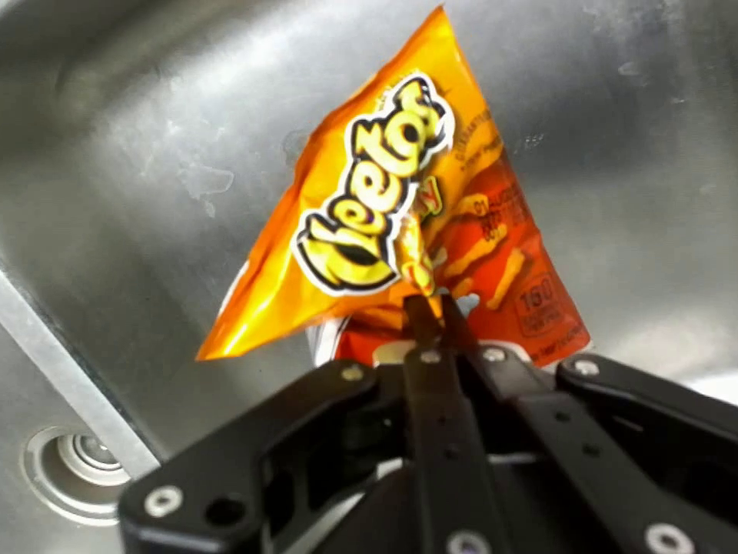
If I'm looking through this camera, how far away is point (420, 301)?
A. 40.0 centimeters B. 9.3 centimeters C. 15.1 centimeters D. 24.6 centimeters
C
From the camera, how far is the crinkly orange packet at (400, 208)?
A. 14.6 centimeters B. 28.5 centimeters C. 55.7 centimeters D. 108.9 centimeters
A
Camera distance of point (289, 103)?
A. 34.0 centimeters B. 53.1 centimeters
A
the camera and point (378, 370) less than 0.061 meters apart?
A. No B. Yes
A
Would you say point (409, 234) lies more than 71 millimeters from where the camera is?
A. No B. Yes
B
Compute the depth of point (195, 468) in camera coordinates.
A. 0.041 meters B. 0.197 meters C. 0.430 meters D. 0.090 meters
D
